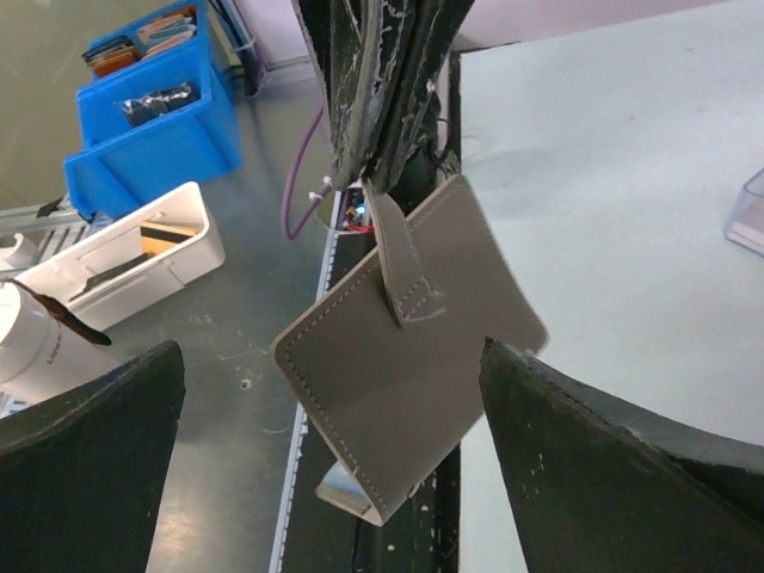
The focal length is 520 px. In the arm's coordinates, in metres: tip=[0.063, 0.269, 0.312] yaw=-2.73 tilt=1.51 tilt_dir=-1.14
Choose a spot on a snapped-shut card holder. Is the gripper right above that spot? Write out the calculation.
Snapped-shut card holder: at (376, 355)
Spot straight below the gripper: (342, 365)
Offset right in the image: about 0.009 m
Offset up in the image: about 0.006 m
Image right, in the arm's axes = (cos(yaw), sin(yaw)) = (cos(-2.73), sin(-2.73)) = (-0.916, -0.400)
Image up, in the arm's axes = (-sin(yaw), cos(yaw)) = (0.400, -0.916)
Move = offset right * image right + offset up * image up = 0.009 * (-0.916, -0.400) + 0.006 * (0.400, -0.916) = (-0.006, -0.009) m
Target = tip + move = (0.063, 0.269) + (-0.006, -0.009) = (0.057, 0.260) m
Length of the move = sqrt((-0.006)^2 + (-0.009)^2) = 0.011 m
Lined up (within 0.02 m)? 0.011 < 0.02, so yes
